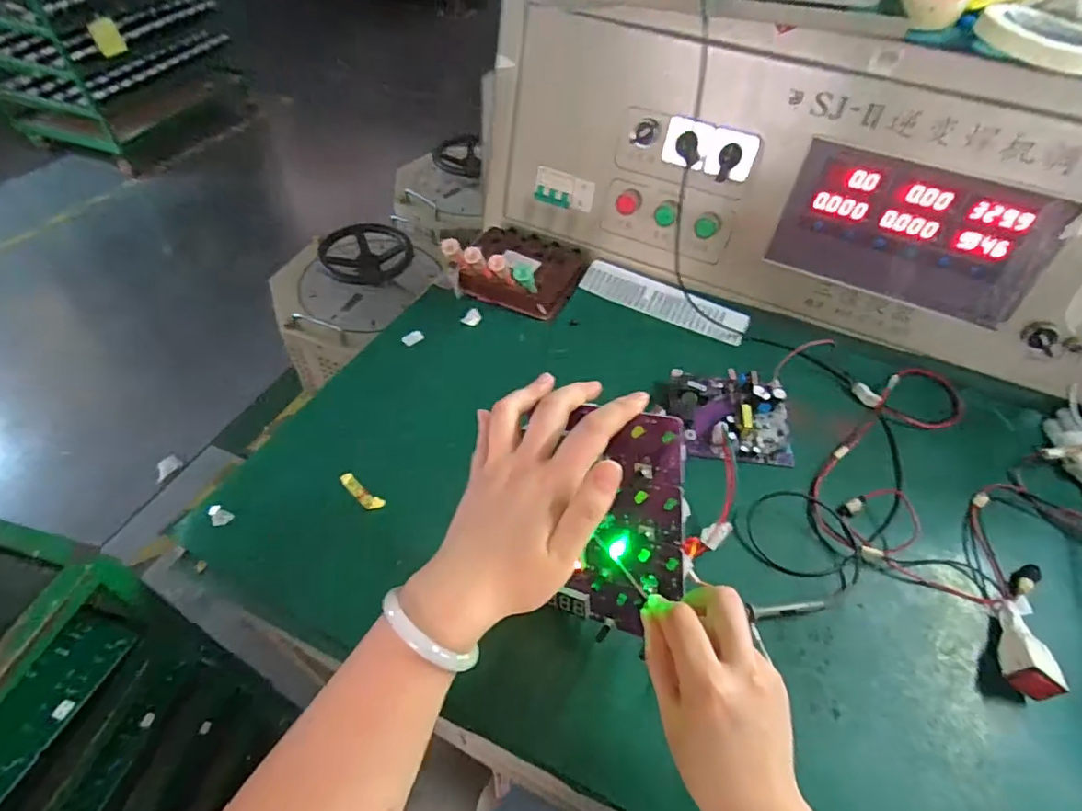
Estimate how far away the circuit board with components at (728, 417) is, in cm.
58.0
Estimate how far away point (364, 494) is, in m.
0.521
